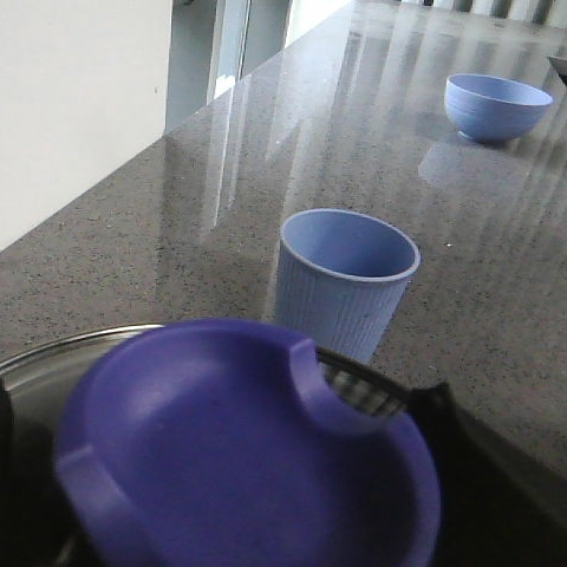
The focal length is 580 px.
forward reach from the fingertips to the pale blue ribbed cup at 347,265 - 26.4 cm
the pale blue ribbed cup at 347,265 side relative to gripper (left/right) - right
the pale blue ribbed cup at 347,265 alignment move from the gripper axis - right 9.5 cm, down 6.7 cm
